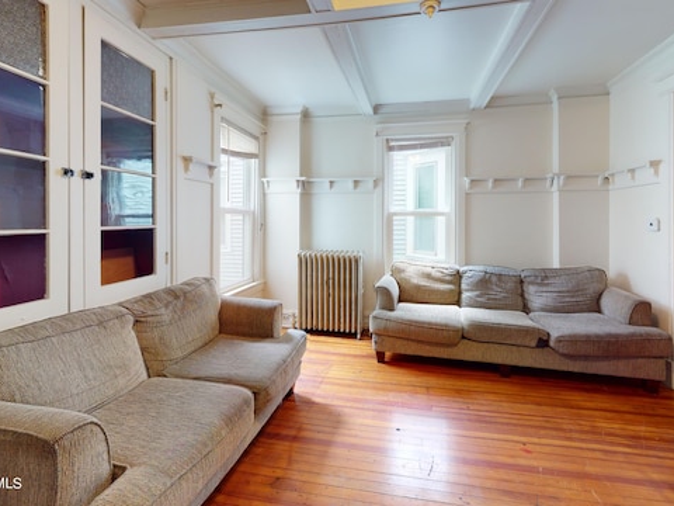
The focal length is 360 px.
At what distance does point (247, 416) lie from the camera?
1.69 m

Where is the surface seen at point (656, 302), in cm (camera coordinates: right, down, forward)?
(254, 40, 273)

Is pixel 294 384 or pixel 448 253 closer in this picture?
pixel 294 384

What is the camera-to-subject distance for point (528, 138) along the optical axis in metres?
3.65

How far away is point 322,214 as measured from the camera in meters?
4.17

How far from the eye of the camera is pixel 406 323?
2.99 meters

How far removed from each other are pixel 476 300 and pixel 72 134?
3.25 metres

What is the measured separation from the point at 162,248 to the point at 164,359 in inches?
34.1

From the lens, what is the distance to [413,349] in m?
3.03

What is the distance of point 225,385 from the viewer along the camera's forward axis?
1788 mm

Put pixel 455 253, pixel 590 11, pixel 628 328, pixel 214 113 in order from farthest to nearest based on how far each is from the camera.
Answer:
pixel 455 253 > pixel 214 113 > pixel 628 328 > pixel 590 11

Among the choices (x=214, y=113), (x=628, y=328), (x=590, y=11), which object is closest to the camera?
(x=590, y=11)

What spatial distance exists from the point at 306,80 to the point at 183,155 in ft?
4.42

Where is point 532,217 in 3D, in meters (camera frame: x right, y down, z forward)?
(2.05, -0.38, 3.66)

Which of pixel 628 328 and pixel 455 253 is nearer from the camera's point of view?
pixel 628 328

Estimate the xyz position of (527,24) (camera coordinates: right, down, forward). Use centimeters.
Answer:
(119, -143, 218)

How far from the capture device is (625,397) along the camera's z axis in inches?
98.1

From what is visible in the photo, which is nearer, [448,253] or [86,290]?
[86,290]

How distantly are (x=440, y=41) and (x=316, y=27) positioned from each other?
0.90 m

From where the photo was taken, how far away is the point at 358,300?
3.78 metres

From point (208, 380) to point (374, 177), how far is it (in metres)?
2.82

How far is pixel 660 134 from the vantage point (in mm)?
2663

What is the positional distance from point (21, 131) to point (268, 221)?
260cm
